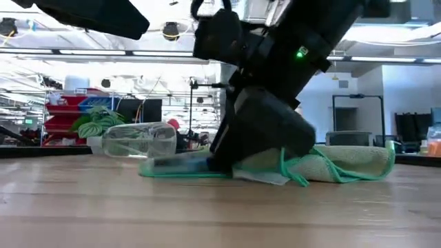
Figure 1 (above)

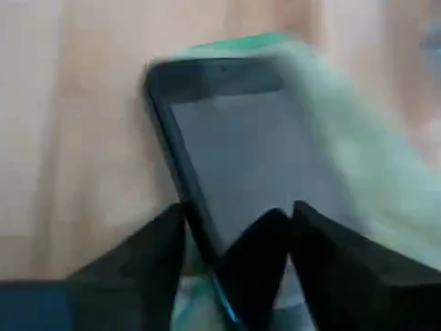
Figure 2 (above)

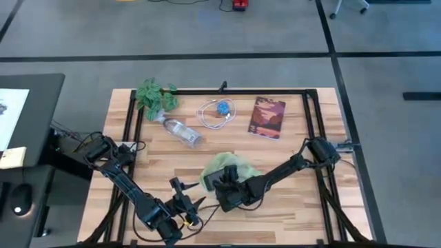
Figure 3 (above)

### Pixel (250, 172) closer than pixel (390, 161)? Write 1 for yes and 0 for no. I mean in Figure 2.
1

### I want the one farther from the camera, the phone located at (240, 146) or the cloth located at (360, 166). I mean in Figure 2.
cloth

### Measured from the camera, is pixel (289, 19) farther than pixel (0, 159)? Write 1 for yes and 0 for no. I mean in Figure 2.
1

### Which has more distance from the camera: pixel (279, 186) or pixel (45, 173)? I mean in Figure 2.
pixel (279, 186)

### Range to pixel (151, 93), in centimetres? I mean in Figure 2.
10

